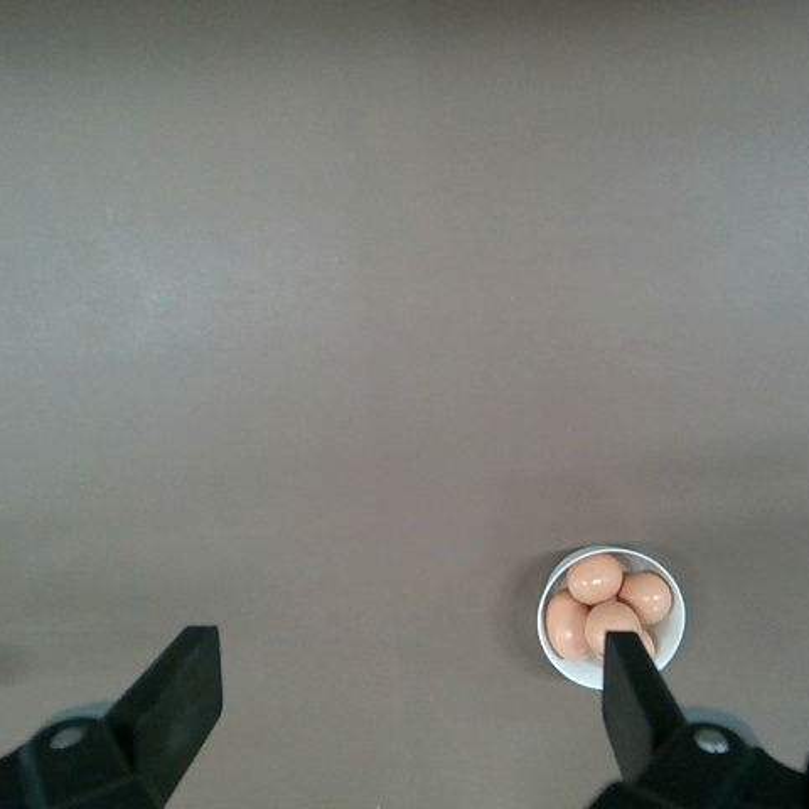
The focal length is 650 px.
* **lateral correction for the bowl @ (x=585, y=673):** Right.
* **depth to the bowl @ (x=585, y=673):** 525 mm.
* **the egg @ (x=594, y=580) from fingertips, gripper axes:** Right: 118 mm, down: 116 mm and forward: 335 mm.
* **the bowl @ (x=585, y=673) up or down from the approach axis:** Down.
